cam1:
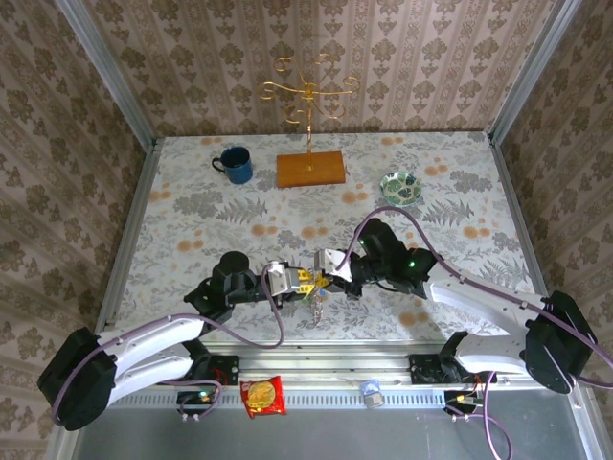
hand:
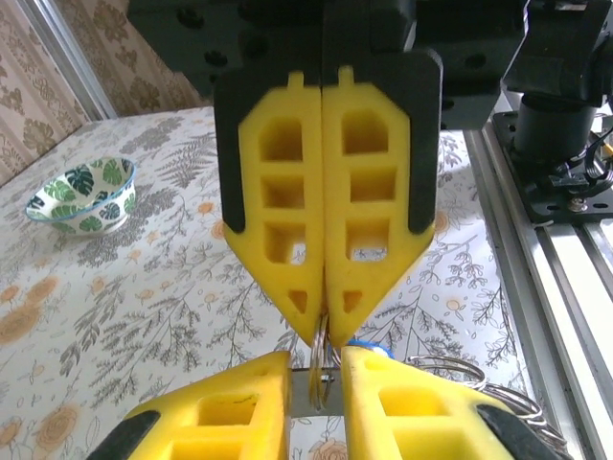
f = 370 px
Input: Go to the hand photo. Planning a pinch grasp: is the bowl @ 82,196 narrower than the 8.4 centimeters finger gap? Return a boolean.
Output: false
